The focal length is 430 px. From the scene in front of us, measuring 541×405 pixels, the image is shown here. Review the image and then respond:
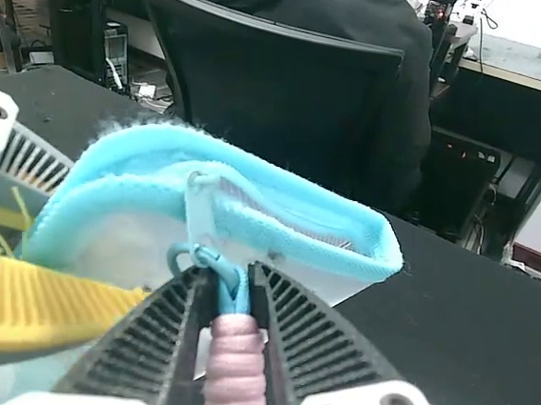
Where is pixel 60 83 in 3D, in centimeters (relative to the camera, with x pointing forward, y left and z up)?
(61.4, 29.8, 16.9)

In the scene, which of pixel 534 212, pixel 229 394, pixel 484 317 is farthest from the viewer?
pixel 534 212

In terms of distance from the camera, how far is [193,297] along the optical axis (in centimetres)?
11.1

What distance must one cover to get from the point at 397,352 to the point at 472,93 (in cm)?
136.1

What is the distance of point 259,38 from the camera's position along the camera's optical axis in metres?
0.594

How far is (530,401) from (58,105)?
598 millimetres

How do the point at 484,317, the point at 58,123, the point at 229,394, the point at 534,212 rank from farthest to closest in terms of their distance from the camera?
1. the point at 534,212
2. the point at 58,123
3. the point at 484,317
4. the point at 229,394

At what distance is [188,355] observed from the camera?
0.100 metres

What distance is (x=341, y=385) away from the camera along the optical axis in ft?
0.269

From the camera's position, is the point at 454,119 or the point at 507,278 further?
the point at 454,119

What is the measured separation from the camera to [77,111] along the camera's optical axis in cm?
56.0

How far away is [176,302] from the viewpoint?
0.109 m

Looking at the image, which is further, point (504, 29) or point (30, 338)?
point (504, 29)

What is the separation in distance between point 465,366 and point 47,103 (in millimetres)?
560

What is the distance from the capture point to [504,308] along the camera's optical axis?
0.388m

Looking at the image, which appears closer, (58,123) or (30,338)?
(30,338)

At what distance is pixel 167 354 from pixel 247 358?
0.029 m

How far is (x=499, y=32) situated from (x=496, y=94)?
0.224 metres

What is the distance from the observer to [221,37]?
2.023 feet

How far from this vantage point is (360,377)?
84mm

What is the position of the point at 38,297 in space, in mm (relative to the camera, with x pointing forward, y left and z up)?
(124, 66, -27)

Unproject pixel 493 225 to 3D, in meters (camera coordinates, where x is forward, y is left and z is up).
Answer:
(1.541, -0.799, -0.082)

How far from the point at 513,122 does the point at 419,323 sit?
4.439 ft
